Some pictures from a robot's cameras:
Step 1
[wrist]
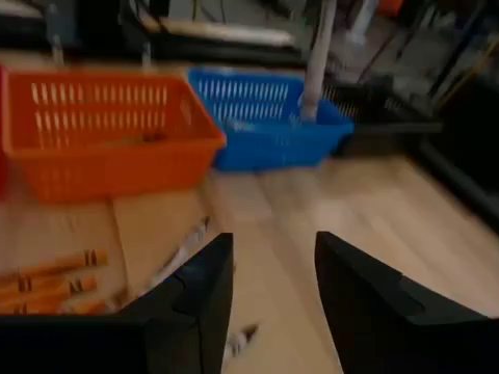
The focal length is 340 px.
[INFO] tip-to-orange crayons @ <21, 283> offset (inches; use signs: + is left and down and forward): [5.6, 2.6, 2.7]
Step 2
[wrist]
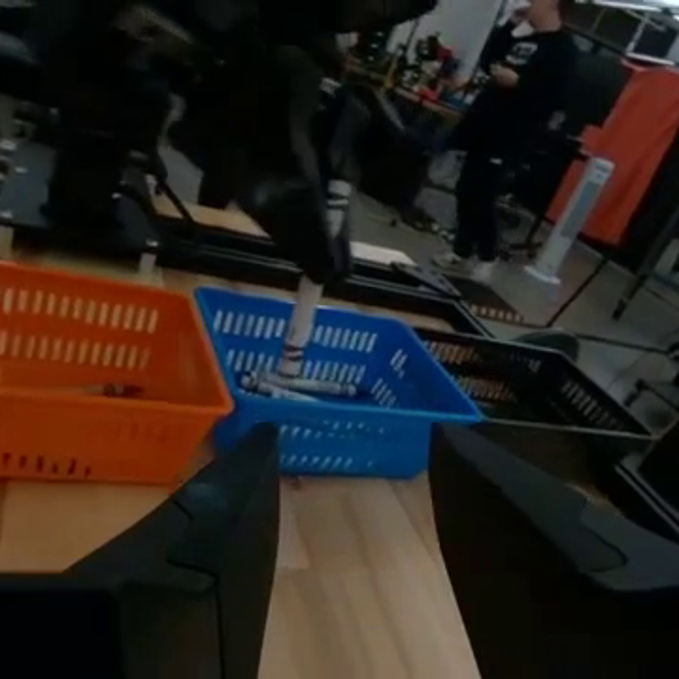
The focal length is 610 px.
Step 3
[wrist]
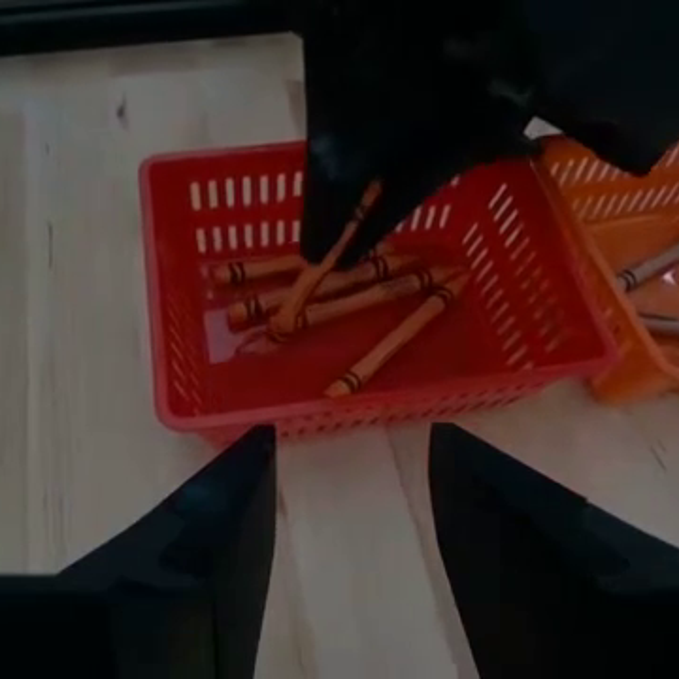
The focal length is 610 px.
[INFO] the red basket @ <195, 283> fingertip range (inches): 6.6
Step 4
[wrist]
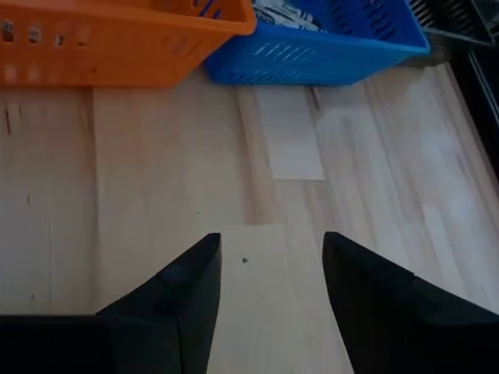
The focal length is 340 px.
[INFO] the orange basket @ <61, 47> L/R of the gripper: left
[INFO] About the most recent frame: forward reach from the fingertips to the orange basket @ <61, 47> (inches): 1.2
